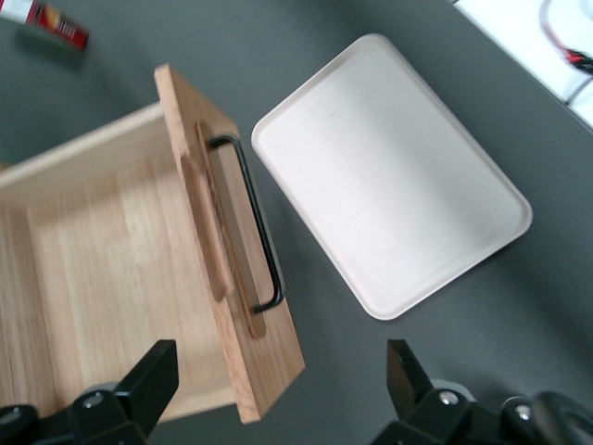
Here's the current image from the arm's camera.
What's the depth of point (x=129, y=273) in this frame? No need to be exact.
41 cm

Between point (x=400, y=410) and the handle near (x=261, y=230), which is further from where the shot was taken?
the handle near (x=261, y=230)

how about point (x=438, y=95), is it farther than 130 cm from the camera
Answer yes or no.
no

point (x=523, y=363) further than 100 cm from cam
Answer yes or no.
no

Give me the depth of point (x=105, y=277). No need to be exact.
42 cm

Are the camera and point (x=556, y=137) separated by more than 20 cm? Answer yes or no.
yes

